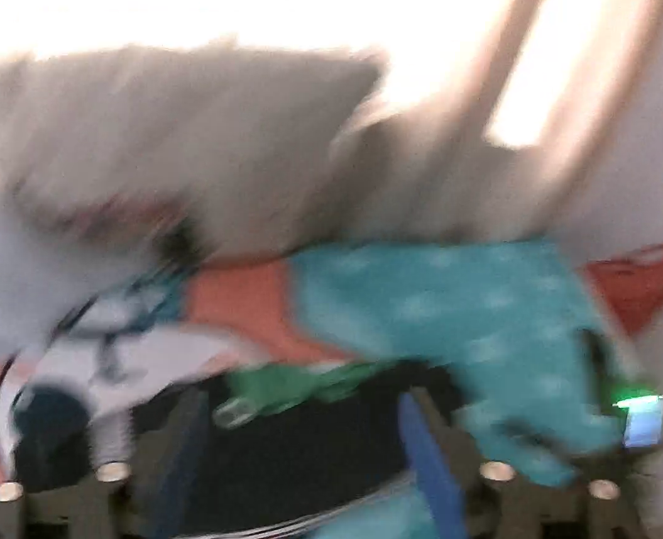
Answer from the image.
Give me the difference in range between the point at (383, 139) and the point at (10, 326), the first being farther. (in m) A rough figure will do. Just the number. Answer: 0.15
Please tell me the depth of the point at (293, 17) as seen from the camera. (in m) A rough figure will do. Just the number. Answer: 0.30
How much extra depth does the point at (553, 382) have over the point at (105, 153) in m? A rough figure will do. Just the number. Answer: 0.24
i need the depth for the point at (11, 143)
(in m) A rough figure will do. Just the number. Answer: 0.21
